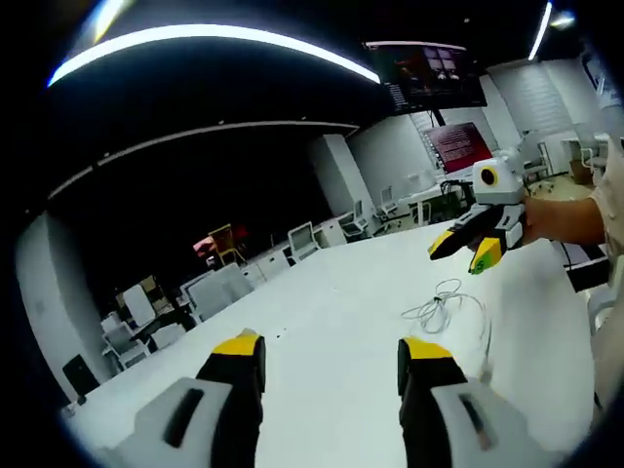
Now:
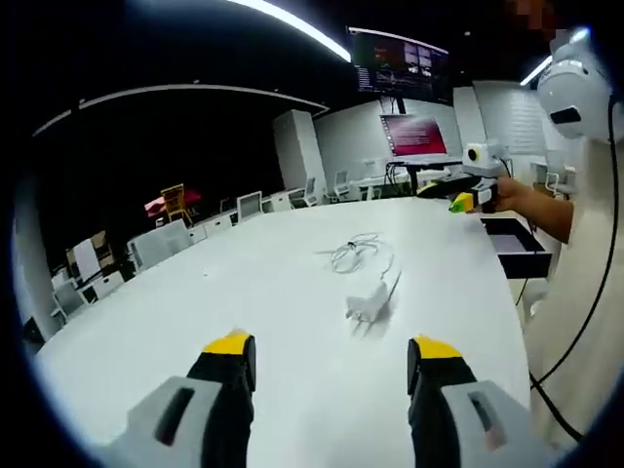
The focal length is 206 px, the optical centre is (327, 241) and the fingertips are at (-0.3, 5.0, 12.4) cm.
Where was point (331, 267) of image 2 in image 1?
[419, 327]
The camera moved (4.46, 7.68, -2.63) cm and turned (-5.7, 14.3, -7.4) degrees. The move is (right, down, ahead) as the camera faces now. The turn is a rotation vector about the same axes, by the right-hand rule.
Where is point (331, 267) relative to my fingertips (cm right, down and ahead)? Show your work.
Same point in image 1: (419, 327)
Lens distortion: too large to triangulate
Depth ~ 36.8 cm
Right of the camera ~ 0.6 cm
Down from the camera ~ 4.8 cm
From the fingertips = (right, down, depth) - fingertips = (0.6, 4.8, 36.8) - (-0.3, 5.0, 12.4) = (0.9, -0.2, 24.4) cm
Is that point where the fingertips would close? no
